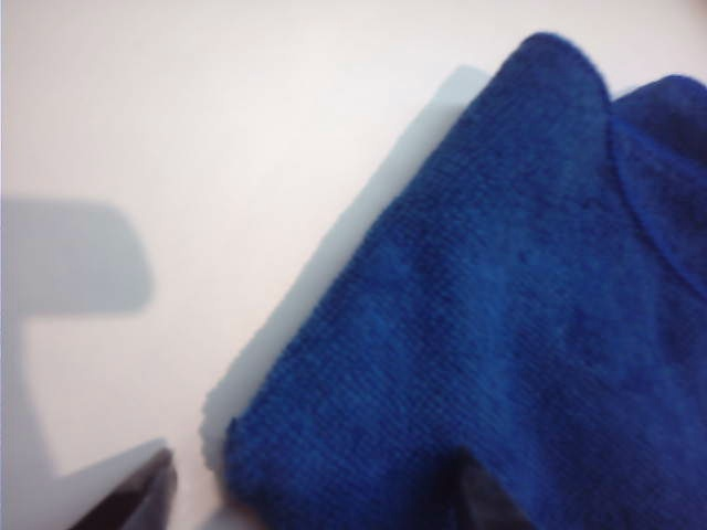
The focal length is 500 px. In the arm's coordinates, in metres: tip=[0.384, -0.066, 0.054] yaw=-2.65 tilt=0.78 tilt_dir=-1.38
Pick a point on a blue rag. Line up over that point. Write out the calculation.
Blue rag: pixel (514, 317)
Going straight down, the gripper lands at: (313, 467)
Offset right in the picture: about 0.045 m
Offset up in the picture: about 0.031 m
Picture right, in the arm's axes = (cos(yaw), sin(yaw)) = (cos(-2.65), sin(-2.65)) = (-0.882, -0.472)
Picture up, in the arm's axes = (-sin(yaw), cos(yaw)) = (0.472, -0.882)
Move = offset right * picture right + offset up * picture up = 0.045 * (-0.882, -0.472) + 0.031 * (0.472, -0.882) = (-0.025, -0.049) m
New position = tip + move = (0.384, -0.066) + (-0.025, -0.049) = (0.359, -0.115) m
Length of the move = sqrt((-0.025)^2 + (-0.049)^2) = 0.055 m
Lined up to begin with (within 0.02 m)? 0.055 >= 0.02, so no
